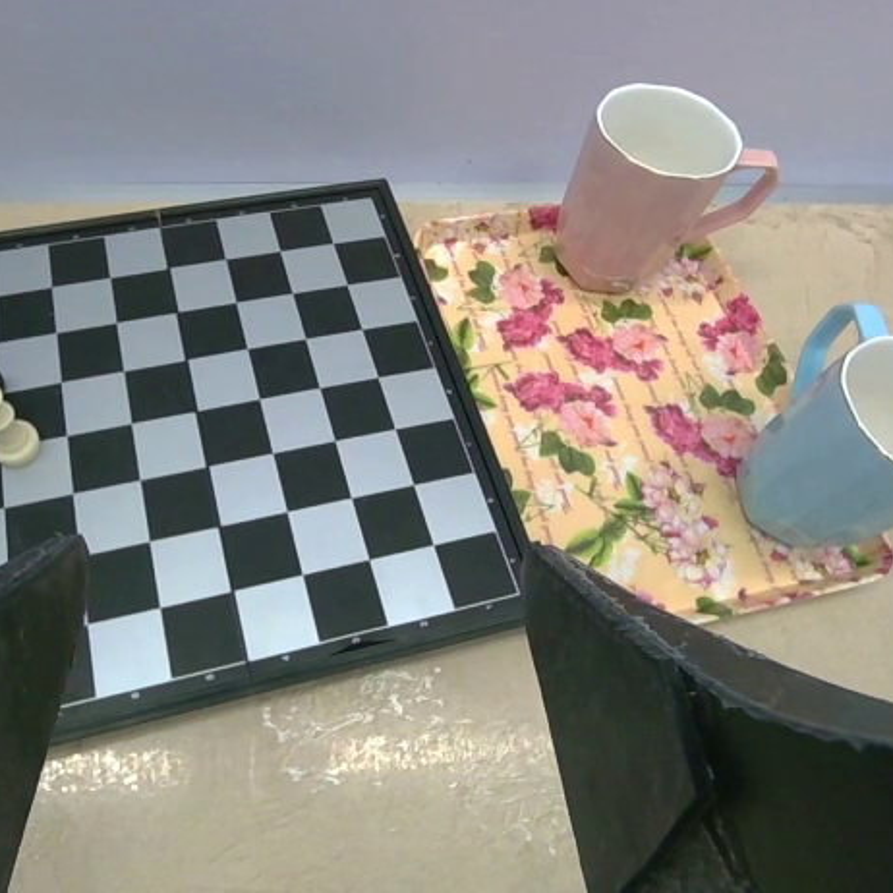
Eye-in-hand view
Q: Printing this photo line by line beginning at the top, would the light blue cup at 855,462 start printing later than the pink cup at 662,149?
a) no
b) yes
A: b
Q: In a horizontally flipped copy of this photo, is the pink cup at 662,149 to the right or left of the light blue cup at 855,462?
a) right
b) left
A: a
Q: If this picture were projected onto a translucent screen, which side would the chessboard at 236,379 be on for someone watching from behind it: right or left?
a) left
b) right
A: b
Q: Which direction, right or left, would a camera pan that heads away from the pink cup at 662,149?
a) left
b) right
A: a
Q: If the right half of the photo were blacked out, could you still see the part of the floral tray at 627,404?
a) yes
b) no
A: b
